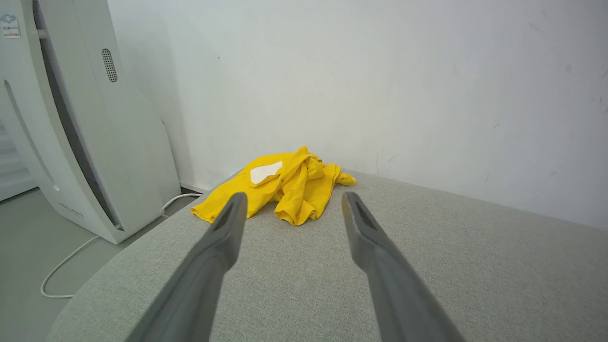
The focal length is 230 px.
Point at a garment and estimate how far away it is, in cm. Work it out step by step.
Position in the image: (288, 178)
Opposite edges: (191, 210), (349, 175)
Span in pixels = sqrt((349 - 191)**2 + (210 - 175)**2) = 162 px
True span ~ 28.2 cm
Distance from the camera = focal length * true span / span in pixels = 230 * 28.2 / 162 = 40.0 cm
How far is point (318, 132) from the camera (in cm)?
70.0
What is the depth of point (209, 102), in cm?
81.9
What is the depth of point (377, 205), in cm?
38.9
